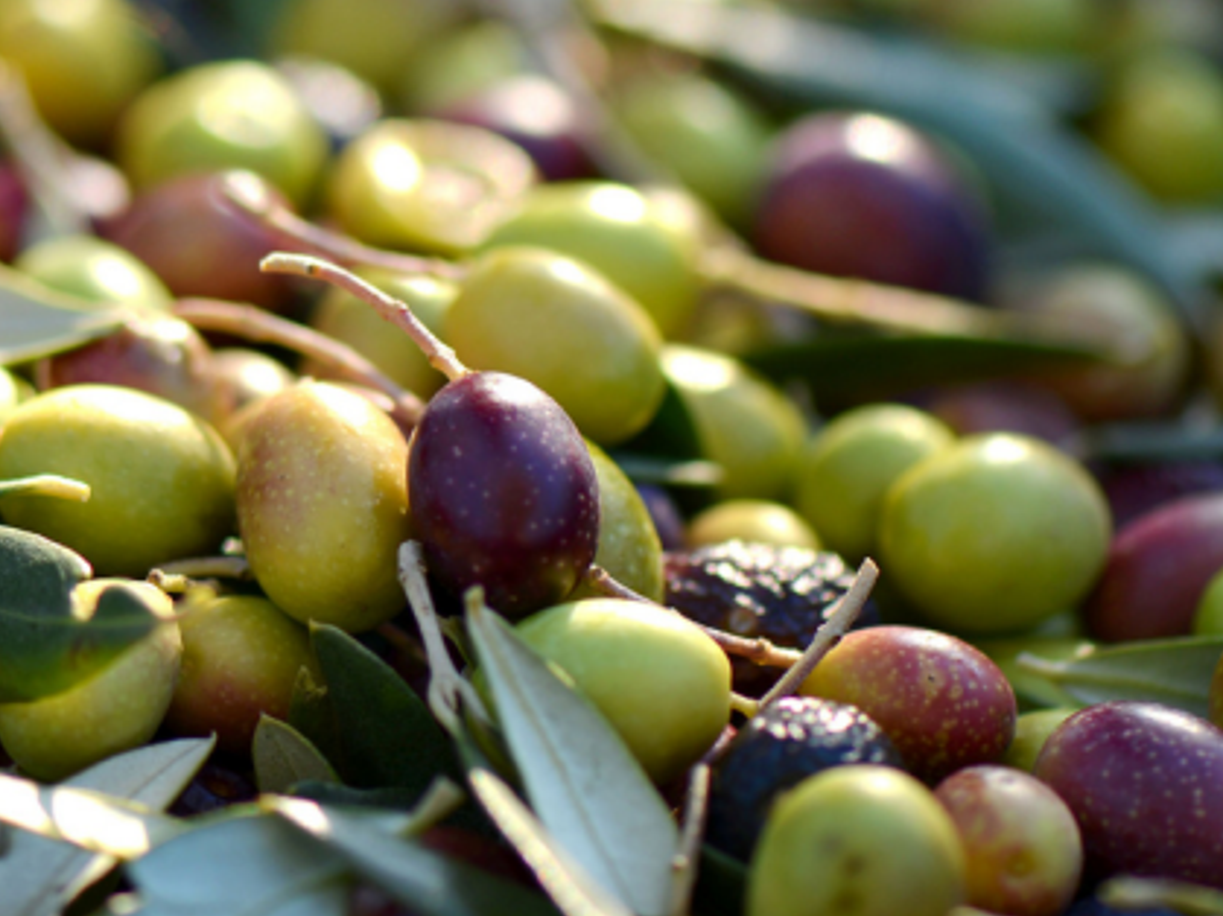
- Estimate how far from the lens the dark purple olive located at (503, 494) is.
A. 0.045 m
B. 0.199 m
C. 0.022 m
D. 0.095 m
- B
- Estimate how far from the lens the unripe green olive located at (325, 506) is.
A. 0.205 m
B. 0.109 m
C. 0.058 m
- A
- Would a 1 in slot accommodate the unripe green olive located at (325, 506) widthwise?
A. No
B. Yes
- B
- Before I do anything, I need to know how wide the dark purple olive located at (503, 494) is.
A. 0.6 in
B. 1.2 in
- A
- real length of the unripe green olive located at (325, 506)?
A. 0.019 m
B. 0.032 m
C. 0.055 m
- A
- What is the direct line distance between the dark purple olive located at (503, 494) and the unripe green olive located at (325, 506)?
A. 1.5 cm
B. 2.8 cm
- A
